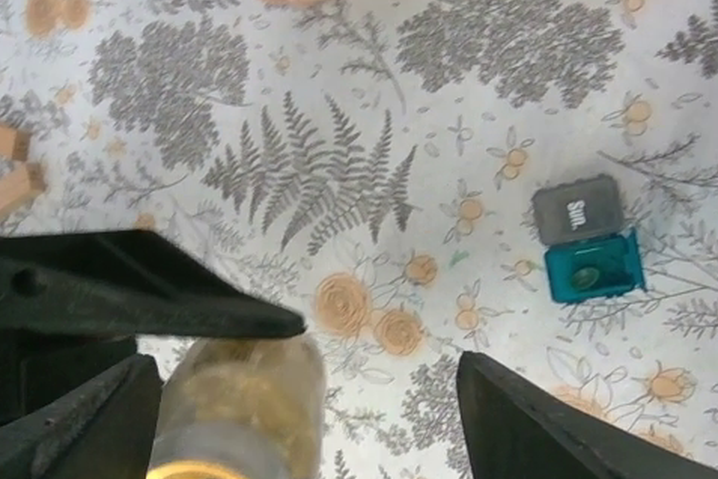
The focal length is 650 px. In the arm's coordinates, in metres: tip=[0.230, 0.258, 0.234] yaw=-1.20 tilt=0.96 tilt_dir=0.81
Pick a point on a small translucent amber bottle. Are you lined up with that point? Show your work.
Small translucent amber bottle: at (235, 461)
Going straight down, the gripper lands at: (536, 307)
Gap right in the picture ≈ -0.011 m
Gap up in the picture ≈ -0.019 m
Picture right, in the arm's axes = (cos(yaw), sin(yaw)) = (cos(-1.20), sin(-1.20)) = (0.362, -0.932)
Picture up, in the arm's axes = (-sin(yaw), cos(yaw)) = (0.932, 0.362)
Move = gap right * picture right + gap up * picture up = -0.011 * (0.362, -0.932) + (-0.019) * (0.932, 0.362) = (-0.022, 0.003) m
New position = tip + move = (0.230, 0.258) + (-0.022, 0.003) = (0.208, 0.261) m
Distance to move = sqrt((-0.022)^2 + 0.003^2) = 0.022 m
Lined up (within 0.02 m)? 0.022 >= 0.02, so no
